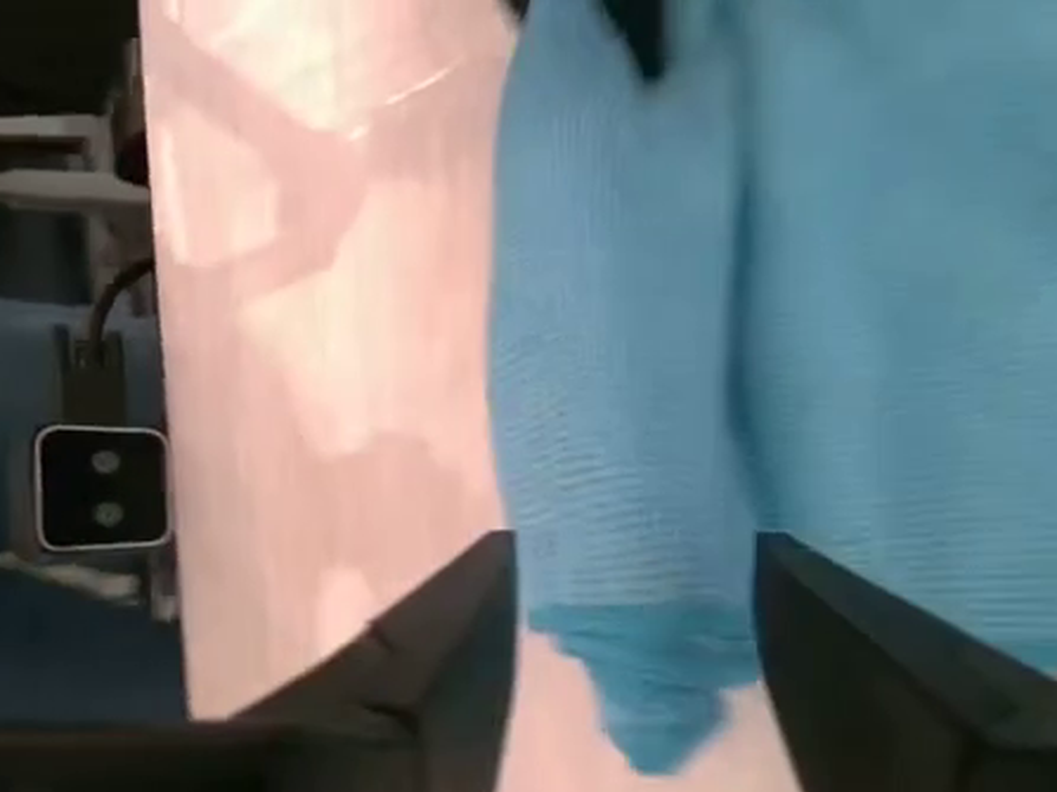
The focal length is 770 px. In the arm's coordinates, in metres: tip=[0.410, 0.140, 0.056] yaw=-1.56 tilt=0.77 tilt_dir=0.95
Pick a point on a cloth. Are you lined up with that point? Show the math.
Cloth: at (854, 306)
Where the gripper would land, going straight down: (798, 536)
Gap right in the image ~ 0.013 m
Gap up in the image ~ 0.045 m
Image right, in the arm's axes = (cos(yaw), sin(yaw)) = (cos(-1.56), sin(-1.56)) = (0.011, -1.000)
Image up, in the arm's axes = (-sin(yaw), cos(yaw)) = (1.000, 0.011)
Move = gap right * image right + gap up * image up = 0.013 * (0.011, -1.000) + 0.045 * (1.000, 0.011) = (0.045, -0.013) m
New position = tip + move = (0.410, 0.140) + (0.045, -0.013) = (0.455, 0.127) m
Length of the move = sqrt(0.045**2 + (-0.013)**2) = 0.047 m
Lined up (within 0.02 m)? 0.047 >= 0.02, so no
